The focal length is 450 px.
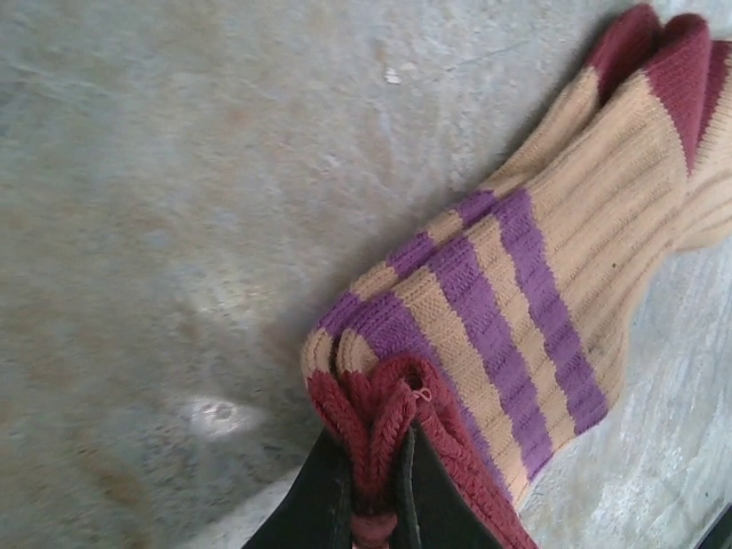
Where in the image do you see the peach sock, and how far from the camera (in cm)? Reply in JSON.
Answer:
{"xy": [549, 239], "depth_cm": 11.9}

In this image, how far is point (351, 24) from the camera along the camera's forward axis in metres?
0.085

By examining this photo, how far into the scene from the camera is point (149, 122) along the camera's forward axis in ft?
0.223

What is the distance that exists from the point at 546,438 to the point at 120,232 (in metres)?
0.131

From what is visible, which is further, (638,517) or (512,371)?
(638,517)

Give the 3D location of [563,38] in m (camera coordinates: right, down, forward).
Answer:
(0.055, -0.066, 0.122)

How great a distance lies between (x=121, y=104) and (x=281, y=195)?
29 millimetres

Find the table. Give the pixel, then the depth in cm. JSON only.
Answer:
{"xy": [172, 172], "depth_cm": 7.1}

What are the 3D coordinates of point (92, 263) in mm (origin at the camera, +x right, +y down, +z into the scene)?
(-41, -2, 67)

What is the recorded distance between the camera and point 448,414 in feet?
0.334

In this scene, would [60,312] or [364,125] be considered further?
[364,125]

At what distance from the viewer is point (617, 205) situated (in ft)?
0.438

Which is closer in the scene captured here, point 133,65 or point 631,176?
point 133,65

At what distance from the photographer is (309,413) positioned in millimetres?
96

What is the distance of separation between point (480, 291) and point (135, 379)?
75 millimetres

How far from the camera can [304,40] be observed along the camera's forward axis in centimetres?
8.0

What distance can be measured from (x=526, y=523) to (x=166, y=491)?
0.444 feet

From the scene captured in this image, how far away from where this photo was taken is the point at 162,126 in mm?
69

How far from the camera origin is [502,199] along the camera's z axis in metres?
0.111
